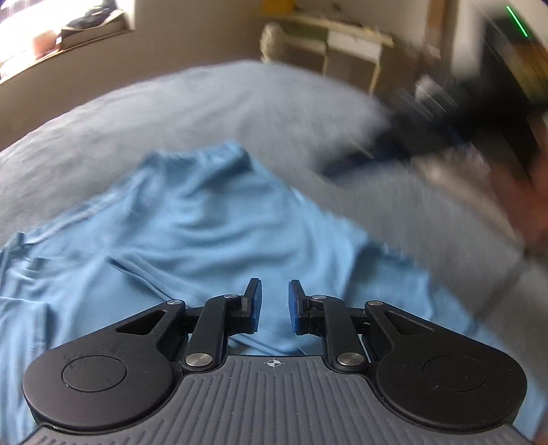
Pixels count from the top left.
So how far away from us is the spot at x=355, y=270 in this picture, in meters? Estimated at 0.201 m.
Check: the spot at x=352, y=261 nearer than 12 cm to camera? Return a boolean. false
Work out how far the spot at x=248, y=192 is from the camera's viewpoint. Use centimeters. Maybe 25.4 cm.
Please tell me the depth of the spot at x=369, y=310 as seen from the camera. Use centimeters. That's 9.4 cm.
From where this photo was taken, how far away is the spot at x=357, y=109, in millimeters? Roughly 468 mm.
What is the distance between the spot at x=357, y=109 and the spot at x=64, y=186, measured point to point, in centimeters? The distance is about 52.3 cm.
